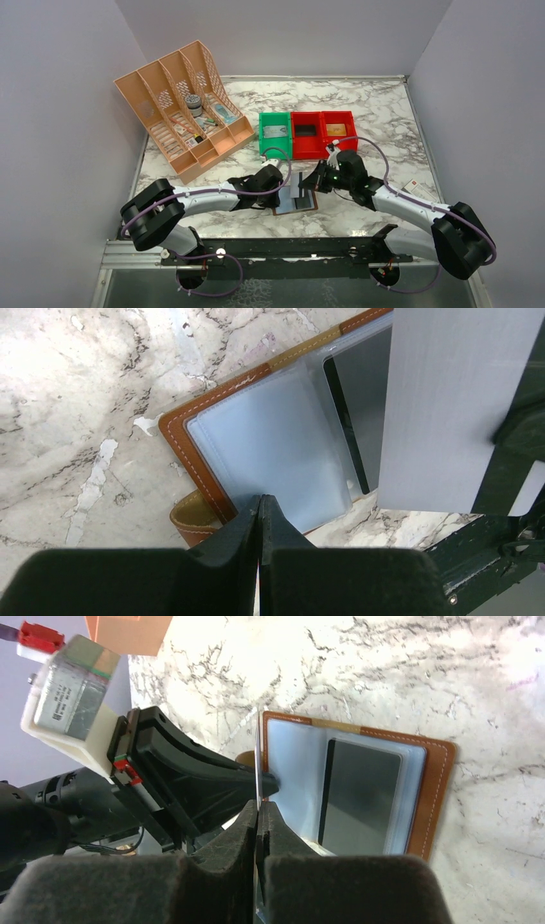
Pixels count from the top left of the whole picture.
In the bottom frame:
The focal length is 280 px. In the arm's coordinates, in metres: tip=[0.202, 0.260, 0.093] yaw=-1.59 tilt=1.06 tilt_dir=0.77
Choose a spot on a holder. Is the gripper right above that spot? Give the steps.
Holder: pixel (440, 789)
Spot straight below the gripper: (345, 784)
Error right in the picture ≈ 0.057 m
Error up in the picture ≈ 0.007 m
Picture right, in the arm's axes = (cos(yaw), sin(yaw)) = (cos(-1.59), sin(-1.59)) = (-0.019, -1.000)
Picture up, in the arm's axes = (-sin(yaw), cos(yaw)) = (1.000, -0.019)
Move = error right * picture right + error up * picture up = 0.057 * (-0.019, -1.000) + 0.007 * (1.000, -0.019) = (0.006, -0.057) m
New position = tip + move = (0.202, 0.260) + (0.006, -0.057) = (0.208, 0.203) m
Distance to move = sqrt(0.006^2 + (-0.057)^2) = 0.057 m
Lined up (within 0.02 m)? 0.057 >= 0.02, so no
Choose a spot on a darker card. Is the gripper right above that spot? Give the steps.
Darker card: pixel (361, 798)
Spot straight below the gripper: (345, 784)
Error right in the picture ≈ 0.012 m
Error up in the picture ≈ -0.008 m
Picture right, in the arm's axes = (cos(yaw), sin(yaw)) = (cos(-1.59), sin(-1.59)) = (-0.019, -1.000)
Picture up, in the arm's axes = (-sin(yaw), cos(yaw)) = (1.000, -0.019)
Move = error right * picture right + error up * picture up = 0.012 * (-0.019, -1.000) + (-0.008) * (1.000, -0.019) = (-0.008, -0.012) m
New position = tip + move = (0.202, 0.260) + (-0.008, -0.012) = (0.194, 0.248) m
Distance to move = sqrt((-0.008)^2 + (-0.012)^2) = 0.014 m
Lined up (within 0.02 m)? 0.014 < 0.02, so yes
